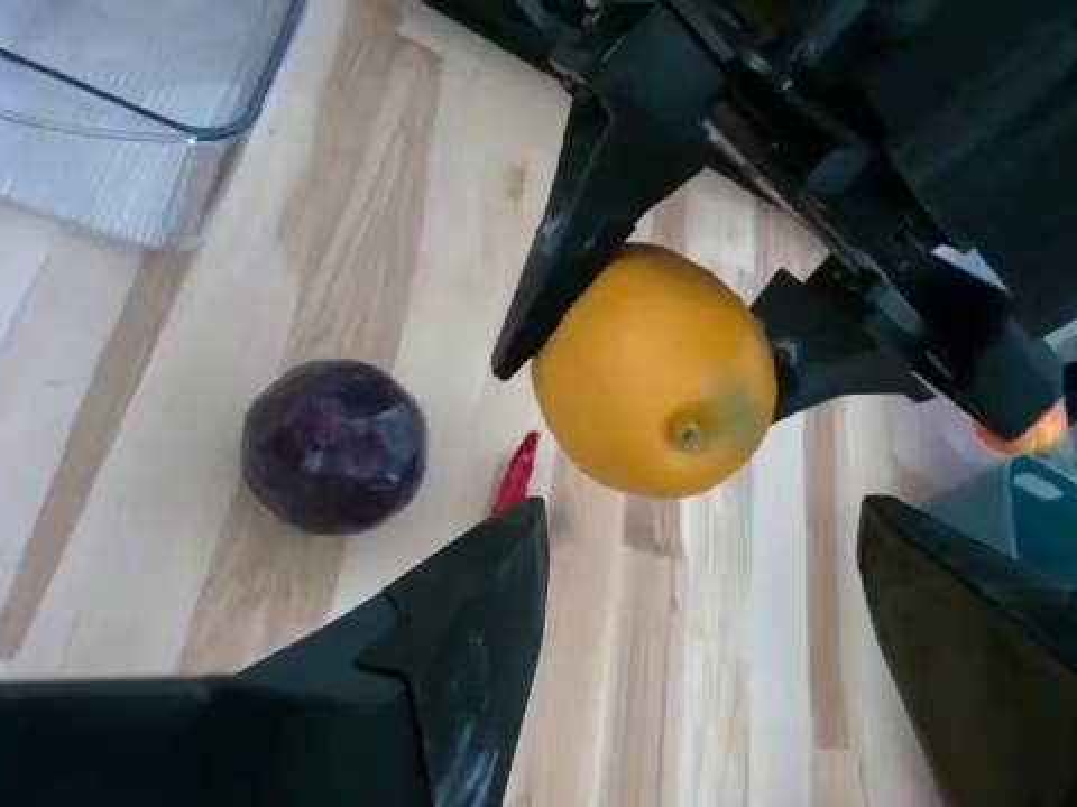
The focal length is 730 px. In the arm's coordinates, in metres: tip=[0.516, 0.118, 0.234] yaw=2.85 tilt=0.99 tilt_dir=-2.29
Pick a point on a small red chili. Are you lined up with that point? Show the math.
Small red chili: pixel (517, 469)
Going straight down, the gripper lands at: (342, 697)
Error right in the picture: about 0.057 m
Error up in the picture: about 0.104 m
Picture right, in the arm's axes = (cos(yaw), sin(yaw)) = (cos(2.85), sin(2.85)) = (-0.958, 0.287)
Picture up, in the arm's axes = (-sin(yaw), cos(yaw)) = (-0.287, -0.958)
Move = error right * picture right + error up * picture up = 0.057 * (-0.958, 0.287) + 0.104 * (-0.287, -0.958) = (-0.084, -0.083) m
New position = tip + move = (0.516, 0.118) + (-0.084, -0.083) = (0.432, 0.035) m
Distance to move = sqrt((-0.084)^2 + (-0.083)^2) = 0.118 m
Lined up (within 0.02 m)? 0.118 >= 0.02, so no
